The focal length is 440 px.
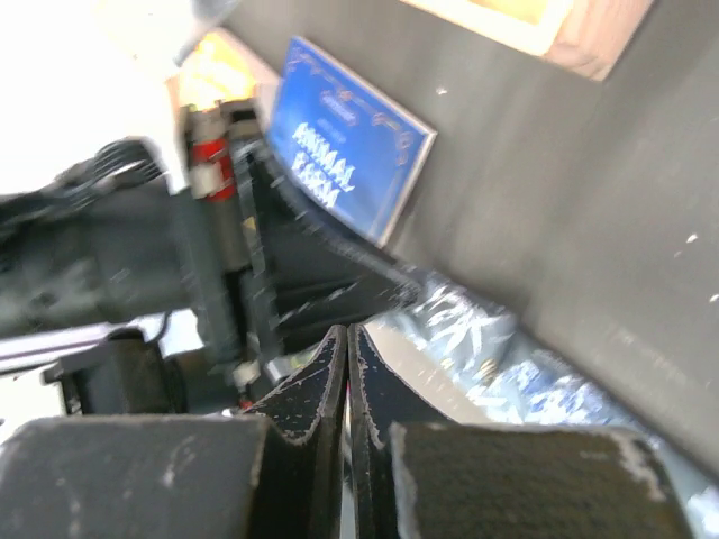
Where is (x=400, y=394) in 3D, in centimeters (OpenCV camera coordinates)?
(0.8, 2.4, 8.7)

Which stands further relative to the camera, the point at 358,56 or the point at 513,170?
the point at 358,56

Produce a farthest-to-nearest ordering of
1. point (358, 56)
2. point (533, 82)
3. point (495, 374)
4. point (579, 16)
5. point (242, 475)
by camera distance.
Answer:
1. point (358, 56)
2. point (495, 374)
3. point (533, 82)
4. point (579, 16)
5. point (242, 475)

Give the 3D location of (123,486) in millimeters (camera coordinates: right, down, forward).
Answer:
(-16, 15, 30)

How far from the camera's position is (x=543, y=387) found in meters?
0.192

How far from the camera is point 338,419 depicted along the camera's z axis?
2.96 inches

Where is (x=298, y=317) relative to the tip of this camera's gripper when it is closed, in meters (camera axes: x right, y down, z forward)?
(-0.024, -0.001, 0.048)

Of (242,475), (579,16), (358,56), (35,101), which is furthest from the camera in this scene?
(35,101)

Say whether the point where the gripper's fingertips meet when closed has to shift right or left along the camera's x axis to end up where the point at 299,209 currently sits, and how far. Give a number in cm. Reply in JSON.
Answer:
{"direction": "left", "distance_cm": 1.9}

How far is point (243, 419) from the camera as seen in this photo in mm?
34

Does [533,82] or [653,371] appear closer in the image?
[653,371]

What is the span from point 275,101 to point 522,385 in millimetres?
255

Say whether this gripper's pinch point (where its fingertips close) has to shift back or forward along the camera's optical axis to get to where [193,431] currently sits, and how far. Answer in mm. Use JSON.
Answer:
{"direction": "back", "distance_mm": 116}

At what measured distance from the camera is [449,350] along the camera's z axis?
0.227 metres

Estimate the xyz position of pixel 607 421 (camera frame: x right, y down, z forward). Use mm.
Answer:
(97, 58, 170)

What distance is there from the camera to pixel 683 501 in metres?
0.158

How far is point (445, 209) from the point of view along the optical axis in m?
0.229

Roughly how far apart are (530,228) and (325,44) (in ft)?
0.615

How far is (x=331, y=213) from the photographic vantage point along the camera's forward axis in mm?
207

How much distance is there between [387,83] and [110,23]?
0.526 ft

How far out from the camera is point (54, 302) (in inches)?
6.04

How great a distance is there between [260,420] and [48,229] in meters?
0.154

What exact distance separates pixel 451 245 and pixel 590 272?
0.071 meters

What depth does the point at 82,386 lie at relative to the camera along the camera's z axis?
0.325 metres

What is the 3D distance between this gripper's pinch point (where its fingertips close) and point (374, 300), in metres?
0.065

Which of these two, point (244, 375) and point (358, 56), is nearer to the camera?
point (244, 375)

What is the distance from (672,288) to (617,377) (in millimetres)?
41
